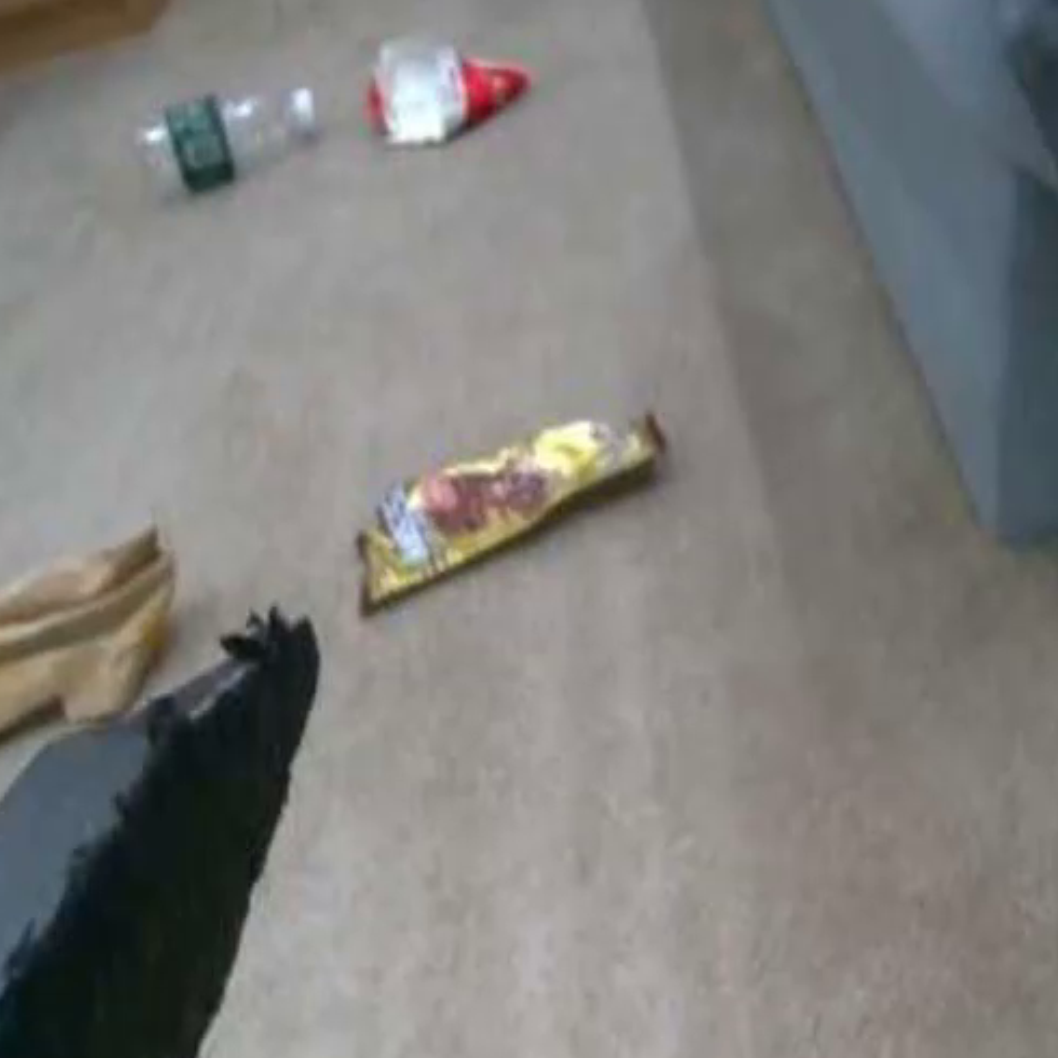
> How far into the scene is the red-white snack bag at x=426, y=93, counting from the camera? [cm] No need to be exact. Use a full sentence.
The camera is separated from the red-white snack bag at x=426, y=93 by 105 cm.
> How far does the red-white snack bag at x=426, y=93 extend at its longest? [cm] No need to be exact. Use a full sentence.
The physical length of the red-white snack bag at x=426, y=93 comes to roughly 16 cm.
